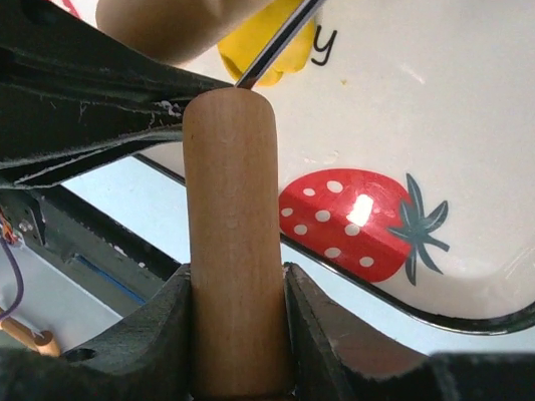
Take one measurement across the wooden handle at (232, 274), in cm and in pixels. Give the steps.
Physical size: about 2.4 cm
Edge pixels: (192, 276), (282, 273)
Size in the image = sqrt((282 - 192)^2 + (276 - 273)^2) = 90 px
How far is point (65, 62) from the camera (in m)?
0.108
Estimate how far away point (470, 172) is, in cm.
17.1
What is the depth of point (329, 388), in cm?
7.7
